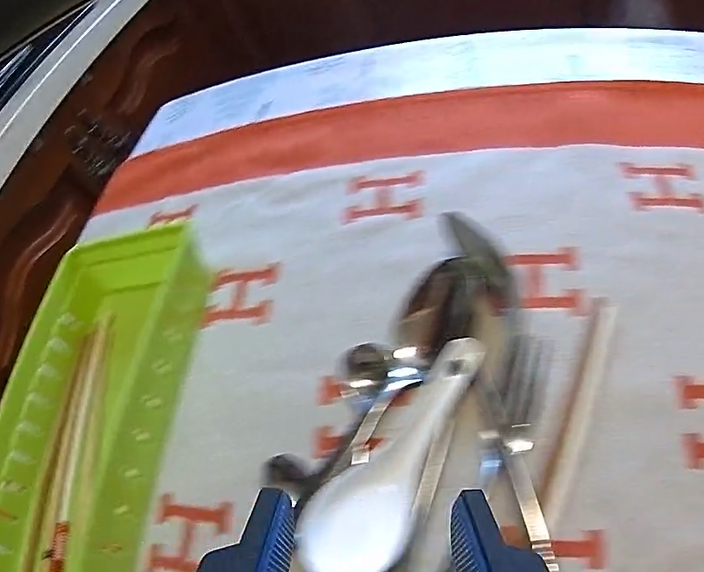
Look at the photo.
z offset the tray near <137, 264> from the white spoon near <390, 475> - 128mm
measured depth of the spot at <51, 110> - 537mm
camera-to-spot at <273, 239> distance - 351mm
